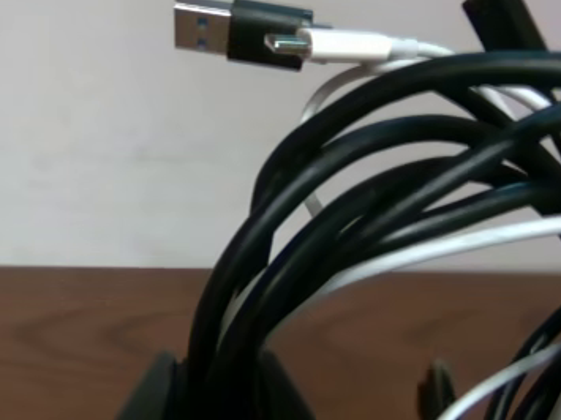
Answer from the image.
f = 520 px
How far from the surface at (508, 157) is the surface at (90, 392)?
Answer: It's about 43.6 centimeters.
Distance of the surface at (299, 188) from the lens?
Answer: Approximately 9.9 centimeters.
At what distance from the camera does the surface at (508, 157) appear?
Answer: That's 9.8 centimeters.
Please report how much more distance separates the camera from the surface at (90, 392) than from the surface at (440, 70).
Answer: 34.5 centimeters behind.
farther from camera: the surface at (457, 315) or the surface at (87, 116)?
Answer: That's the surface at (457, 315).
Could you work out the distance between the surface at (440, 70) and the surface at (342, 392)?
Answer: They're about 43.2 centimeters apart.
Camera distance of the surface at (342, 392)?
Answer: It's 48.1 centimeters away.
